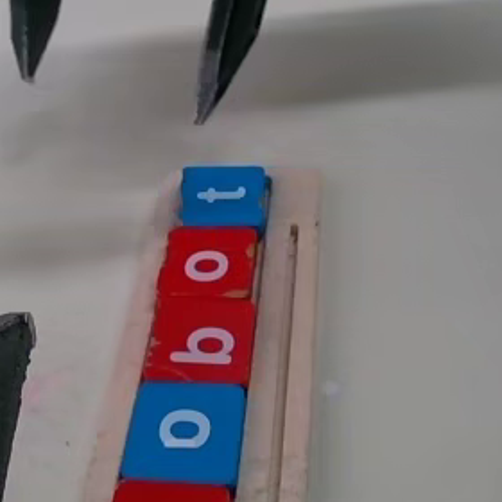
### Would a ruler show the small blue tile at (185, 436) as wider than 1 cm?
Yes.

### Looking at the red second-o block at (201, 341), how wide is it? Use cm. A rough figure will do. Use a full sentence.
The width across the red second-o block at (201, 341) works out to 3 cm.

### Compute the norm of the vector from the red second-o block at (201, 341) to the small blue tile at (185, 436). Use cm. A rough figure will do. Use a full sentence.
The straight-line distance between the red second-o block at (201, 341) and the small blue tile at (185, 436) is 3 cm.

